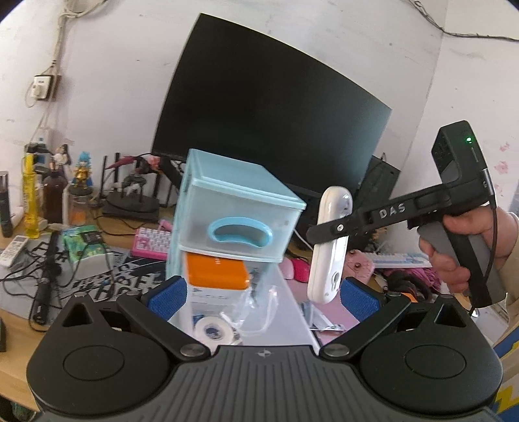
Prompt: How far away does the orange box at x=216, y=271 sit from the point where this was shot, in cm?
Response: 31.4 centimetres

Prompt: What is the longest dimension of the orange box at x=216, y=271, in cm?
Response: 8.8 centimetres

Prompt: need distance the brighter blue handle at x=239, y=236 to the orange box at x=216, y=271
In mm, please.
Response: 58 millimetres

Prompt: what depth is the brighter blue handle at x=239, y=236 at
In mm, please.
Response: 335 millimetres

